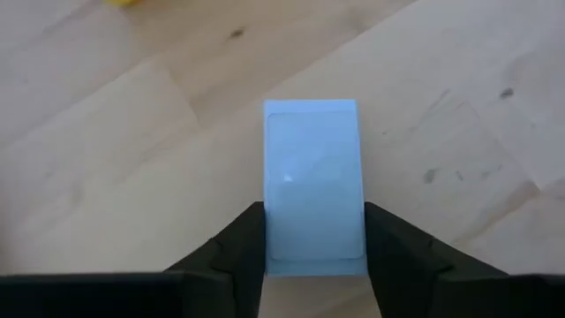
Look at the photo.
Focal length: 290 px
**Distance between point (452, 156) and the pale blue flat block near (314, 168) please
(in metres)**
Around 0.050 m

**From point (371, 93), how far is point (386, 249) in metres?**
Around 0.057 m

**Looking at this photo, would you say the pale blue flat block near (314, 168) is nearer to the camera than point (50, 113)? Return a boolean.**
True

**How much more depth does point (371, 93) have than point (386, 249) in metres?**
Around 0.027 m

